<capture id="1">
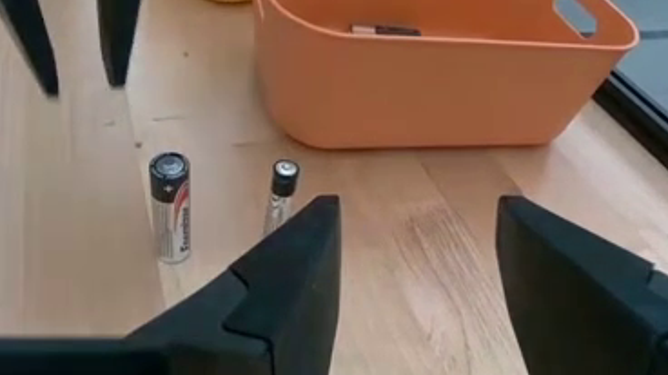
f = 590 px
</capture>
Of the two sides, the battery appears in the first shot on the left.
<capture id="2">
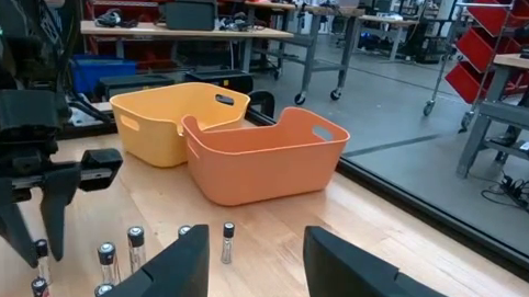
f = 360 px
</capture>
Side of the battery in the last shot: left.
